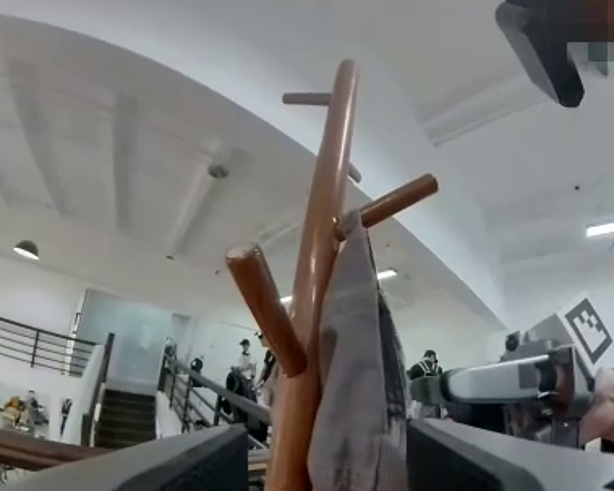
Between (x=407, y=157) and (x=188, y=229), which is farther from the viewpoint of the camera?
(x=188, y=229)

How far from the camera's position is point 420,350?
389.5 centimetres

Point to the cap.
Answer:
(363,410)

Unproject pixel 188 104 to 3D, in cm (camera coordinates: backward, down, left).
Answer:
(-90.4, -56.2, 46.0)

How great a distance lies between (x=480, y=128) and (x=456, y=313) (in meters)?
3.096

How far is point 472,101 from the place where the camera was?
5.801 feet

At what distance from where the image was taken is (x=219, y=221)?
411.9 cm

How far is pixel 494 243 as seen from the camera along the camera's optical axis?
319.8 centimetres

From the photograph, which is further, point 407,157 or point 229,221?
point 229,221

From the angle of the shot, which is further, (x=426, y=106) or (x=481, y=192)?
(x=481, y=192)

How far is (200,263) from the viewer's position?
216.14 inches

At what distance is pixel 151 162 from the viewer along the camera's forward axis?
10.240 feet

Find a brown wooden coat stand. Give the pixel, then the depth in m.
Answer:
[310, 328], 0.120 m

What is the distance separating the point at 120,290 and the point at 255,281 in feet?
19.228

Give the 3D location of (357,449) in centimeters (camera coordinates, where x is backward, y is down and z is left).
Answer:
(-7.8, 8.5, -2.0)

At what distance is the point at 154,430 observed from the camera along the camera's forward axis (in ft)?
11.825

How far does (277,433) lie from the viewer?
0.311ft

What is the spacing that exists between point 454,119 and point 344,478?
102.83 inches

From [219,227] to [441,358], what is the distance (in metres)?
4.524
